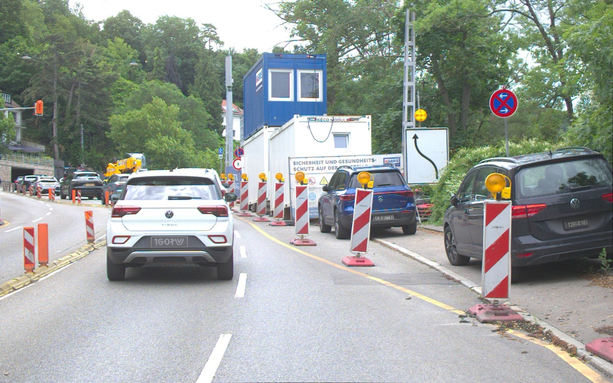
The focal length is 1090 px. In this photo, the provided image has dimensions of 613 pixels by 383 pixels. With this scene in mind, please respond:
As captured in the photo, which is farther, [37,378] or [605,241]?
[605,241]

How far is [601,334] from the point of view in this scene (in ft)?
33.0

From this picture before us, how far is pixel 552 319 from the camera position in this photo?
36.9 ft

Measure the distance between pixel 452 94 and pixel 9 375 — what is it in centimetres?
3126

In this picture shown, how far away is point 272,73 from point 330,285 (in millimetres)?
27455

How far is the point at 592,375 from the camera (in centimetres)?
835

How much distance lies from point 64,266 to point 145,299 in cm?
446

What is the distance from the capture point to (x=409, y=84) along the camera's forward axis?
3838 cm

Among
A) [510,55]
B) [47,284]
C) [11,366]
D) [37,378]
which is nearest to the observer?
[37,378]

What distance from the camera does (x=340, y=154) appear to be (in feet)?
112

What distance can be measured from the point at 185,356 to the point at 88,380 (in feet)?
3.97

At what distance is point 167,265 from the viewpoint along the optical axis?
47.5 ft

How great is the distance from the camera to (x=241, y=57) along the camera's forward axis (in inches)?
2763

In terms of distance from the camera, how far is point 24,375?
27.2ft

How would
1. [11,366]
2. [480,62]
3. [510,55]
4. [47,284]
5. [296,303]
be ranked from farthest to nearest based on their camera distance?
1. [510,55]
2. [480,62]
3. [47,284]
4. [296,303]
5. [11,366]

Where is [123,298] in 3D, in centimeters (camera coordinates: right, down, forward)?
(-219, 133, 1324)

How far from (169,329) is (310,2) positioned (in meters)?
34.7

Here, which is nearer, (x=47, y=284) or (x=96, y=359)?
(x=96, y=359)

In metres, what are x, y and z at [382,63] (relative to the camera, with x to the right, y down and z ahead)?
(3.00, -4.74, 42.18)

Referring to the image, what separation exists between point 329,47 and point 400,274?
3120cm

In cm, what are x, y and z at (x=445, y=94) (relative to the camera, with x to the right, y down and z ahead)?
(529, -345, 4096)

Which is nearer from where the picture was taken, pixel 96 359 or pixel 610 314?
pixel 96 359

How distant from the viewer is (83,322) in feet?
37.1
